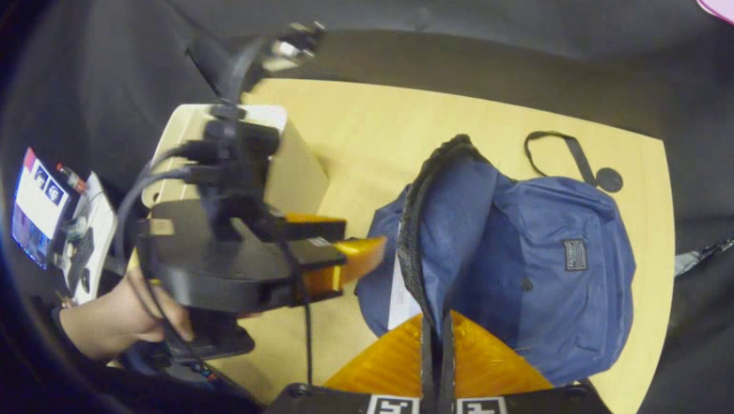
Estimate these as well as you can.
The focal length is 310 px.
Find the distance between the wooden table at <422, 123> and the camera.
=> The depth is 60.3 cm.
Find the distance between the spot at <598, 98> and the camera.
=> The depth is 41.4 cm.
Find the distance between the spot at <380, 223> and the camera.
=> The depth is 47.9 cm.
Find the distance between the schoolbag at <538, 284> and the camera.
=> The depth is 36.2 cm.
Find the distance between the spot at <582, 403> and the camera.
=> The depth is 5.3 cm.
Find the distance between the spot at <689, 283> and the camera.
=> The depth is 59.3 cm.
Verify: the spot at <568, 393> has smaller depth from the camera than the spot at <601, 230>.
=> Yes.
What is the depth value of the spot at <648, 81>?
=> The spot at <648, 81> sits about 30.5 cm away.
